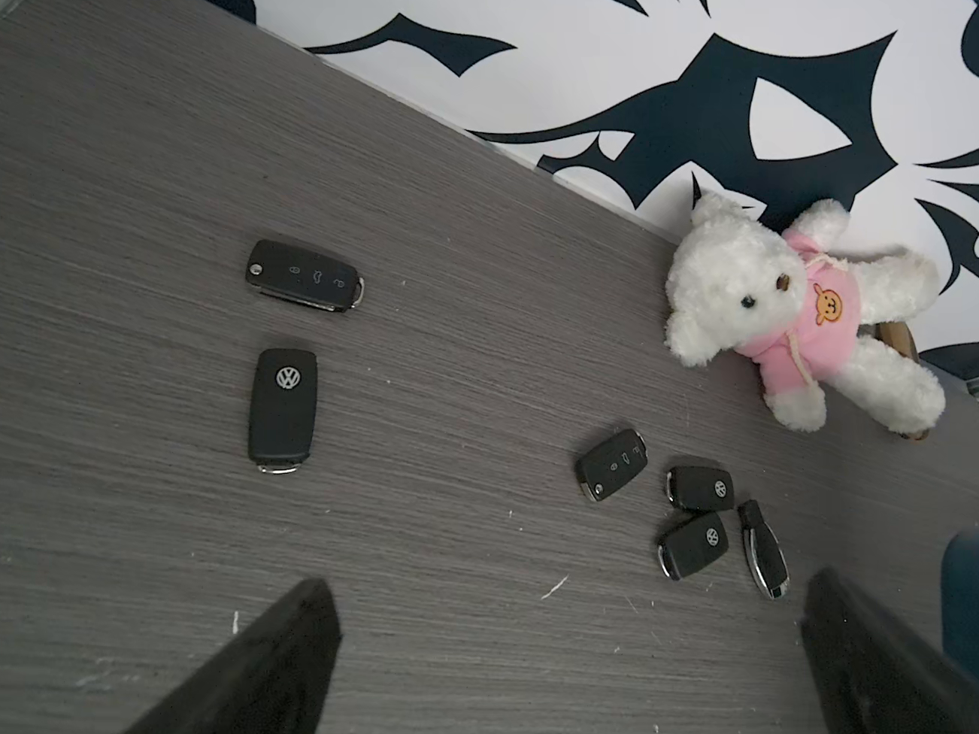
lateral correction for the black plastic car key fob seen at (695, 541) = right
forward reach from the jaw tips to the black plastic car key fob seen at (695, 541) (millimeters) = 228
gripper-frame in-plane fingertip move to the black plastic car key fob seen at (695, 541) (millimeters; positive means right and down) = (108, 242)
